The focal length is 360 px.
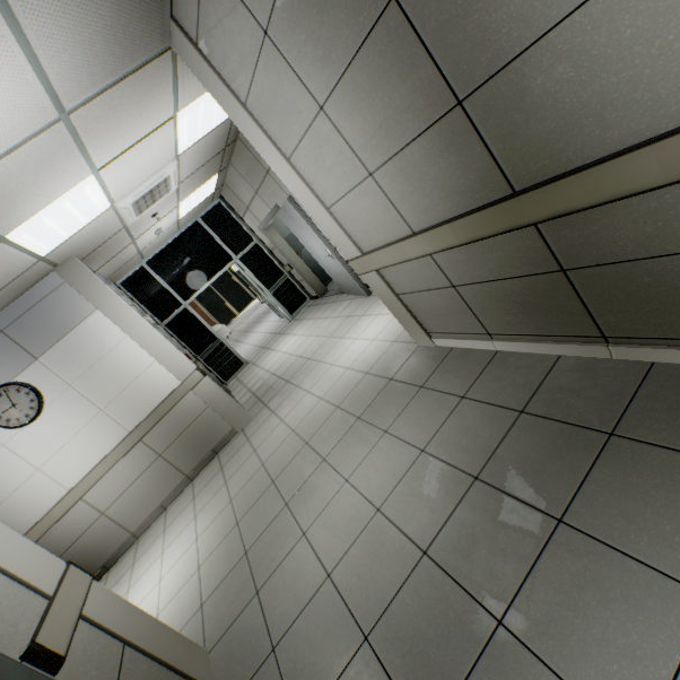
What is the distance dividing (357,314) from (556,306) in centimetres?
392

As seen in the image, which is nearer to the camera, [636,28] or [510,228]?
[636,28]

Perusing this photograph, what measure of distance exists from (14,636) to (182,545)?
257 cm

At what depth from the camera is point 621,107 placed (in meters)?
1.24

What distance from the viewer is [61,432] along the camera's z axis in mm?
4657

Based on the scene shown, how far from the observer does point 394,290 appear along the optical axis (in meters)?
3.29

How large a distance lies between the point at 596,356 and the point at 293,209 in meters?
4.65

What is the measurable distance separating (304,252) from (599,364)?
7.84 metres

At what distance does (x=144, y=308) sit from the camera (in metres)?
7.88

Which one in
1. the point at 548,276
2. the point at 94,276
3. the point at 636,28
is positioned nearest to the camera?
the point at 636,28

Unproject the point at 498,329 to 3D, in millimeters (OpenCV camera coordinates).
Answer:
(1153, -80, 2659)

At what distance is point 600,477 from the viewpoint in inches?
66.2

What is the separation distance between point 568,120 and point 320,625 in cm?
274

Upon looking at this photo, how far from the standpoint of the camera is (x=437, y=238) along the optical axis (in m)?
2.29

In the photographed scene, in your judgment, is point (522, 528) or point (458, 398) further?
point (458, 398)

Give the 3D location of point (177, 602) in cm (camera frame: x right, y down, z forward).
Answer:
(-145, 234, 322)

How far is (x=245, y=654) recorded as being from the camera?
89.9 inches

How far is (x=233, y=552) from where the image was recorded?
3215mm

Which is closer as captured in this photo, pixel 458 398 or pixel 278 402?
pixel 458 398

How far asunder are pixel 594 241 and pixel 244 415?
4995 mm

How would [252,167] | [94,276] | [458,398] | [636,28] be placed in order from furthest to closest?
1. [252,167]
2. [94,276]
3. [458,398]
4. [636,28]

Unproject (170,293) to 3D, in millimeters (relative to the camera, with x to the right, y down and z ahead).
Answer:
(-3865, -1069, 8104)

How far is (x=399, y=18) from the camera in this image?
150 centimetres
